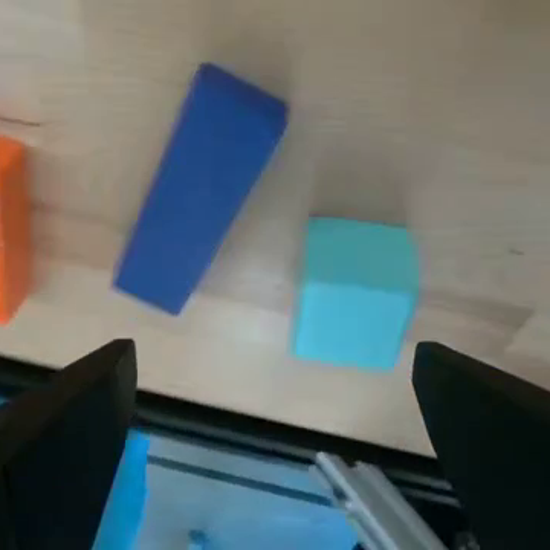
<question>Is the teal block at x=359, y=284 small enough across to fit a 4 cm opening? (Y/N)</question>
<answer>Y.</answer>
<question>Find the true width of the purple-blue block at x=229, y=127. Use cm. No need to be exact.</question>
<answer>About 2 cm.</answer>
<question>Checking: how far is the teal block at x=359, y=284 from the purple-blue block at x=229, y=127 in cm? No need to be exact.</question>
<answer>About 5 cm.</answer>
